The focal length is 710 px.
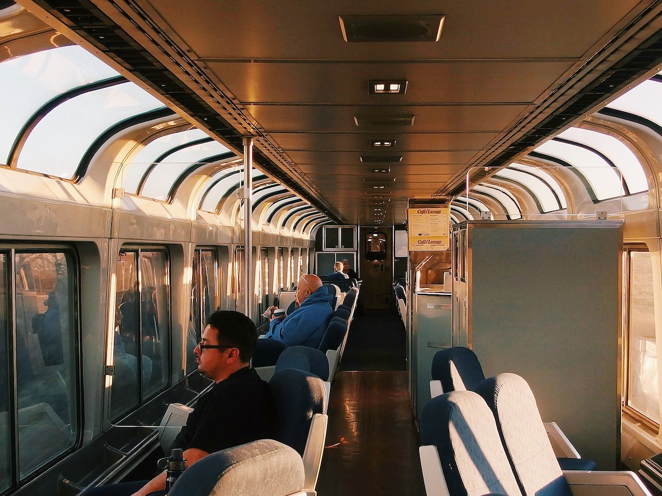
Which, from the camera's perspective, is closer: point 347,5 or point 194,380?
point 347,5

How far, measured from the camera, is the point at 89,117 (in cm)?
559

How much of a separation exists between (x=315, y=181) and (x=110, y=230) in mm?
4188

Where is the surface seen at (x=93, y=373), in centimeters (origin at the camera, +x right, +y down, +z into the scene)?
(-199, 106, 596)

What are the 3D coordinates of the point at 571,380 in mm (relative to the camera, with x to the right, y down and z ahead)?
(1869, 1026, 5432)

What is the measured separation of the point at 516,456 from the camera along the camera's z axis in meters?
3.48

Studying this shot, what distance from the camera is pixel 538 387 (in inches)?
214

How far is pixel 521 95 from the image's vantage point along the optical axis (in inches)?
162

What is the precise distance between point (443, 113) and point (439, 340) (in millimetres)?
3796

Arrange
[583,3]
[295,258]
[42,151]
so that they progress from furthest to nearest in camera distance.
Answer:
[295,258], [42,151], [583,3]

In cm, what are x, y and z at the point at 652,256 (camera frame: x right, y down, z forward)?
(276, 8, 603)

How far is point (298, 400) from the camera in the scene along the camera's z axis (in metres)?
3.86

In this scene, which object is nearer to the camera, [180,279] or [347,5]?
[347,5]

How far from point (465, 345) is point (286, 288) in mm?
14146

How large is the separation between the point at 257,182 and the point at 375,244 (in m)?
14.6

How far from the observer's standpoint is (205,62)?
11.1 ft

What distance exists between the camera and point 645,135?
5.85 meters

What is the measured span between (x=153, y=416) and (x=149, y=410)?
0.09 meters

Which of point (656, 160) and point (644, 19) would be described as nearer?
point (644, 19)

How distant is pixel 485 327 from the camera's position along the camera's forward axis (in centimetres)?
551

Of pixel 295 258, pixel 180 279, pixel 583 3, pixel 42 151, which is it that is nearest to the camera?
pixel 583 3

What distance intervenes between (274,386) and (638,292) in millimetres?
4463

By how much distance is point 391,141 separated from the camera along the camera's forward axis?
6049mm
